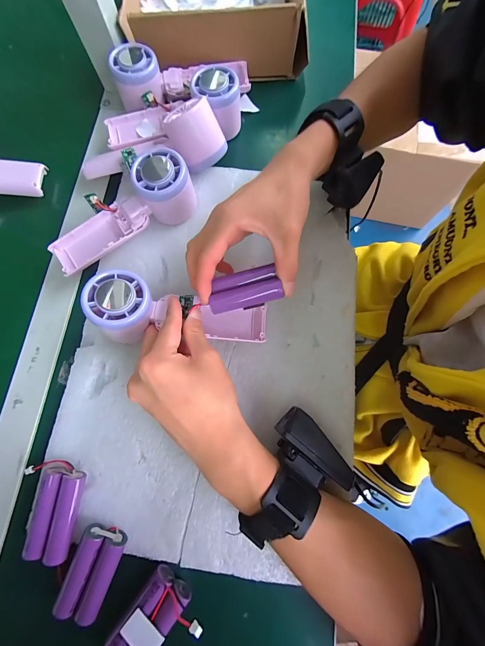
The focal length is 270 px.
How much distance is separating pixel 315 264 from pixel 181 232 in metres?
0.155

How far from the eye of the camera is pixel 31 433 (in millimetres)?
268

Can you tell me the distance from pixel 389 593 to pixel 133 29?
58.4cm

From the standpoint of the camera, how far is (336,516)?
0.655 ft

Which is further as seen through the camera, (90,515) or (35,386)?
(35,386)

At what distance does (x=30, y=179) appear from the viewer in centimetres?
32.3

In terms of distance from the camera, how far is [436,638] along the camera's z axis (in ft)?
0.571

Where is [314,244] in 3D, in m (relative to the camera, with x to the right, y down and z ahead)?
(0.080, -0.089, 0.304)

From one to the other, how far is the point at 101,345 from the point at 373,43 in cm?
190.2

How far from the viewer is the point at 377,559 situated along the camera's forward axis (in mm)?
195

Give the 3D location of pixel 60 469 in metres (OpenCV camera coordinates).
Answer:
(-0.163, 0.132, 0.244)

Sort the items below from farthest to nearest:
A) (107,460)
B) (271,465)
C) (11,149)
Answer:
1. (11,149)
2. (107,460)
3. (271,465)

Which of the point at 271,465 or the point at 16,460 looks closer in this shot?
the point at 271,465

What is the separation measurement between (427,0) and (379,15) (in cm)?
42.0

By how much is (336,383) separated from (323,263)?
0.421 ft

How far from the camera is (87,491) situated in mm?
247

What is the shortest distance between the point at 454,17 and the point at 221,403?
13.94 inches

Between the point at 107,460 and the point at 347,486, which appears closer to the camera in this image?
the point at 347,486

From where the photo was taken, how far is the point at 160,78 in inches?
13.12

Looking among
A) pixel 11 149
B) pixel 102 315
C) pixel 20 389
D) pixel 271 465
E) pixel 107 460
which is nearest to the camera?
pixel 271 465

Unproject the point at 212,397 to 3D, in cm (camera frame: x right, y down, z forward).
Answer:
(-2.2, 5.4, 19.7)

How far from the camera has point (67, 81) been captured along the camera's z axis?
0.395m

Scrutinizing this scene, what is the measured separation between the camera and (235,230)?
0.717 feet
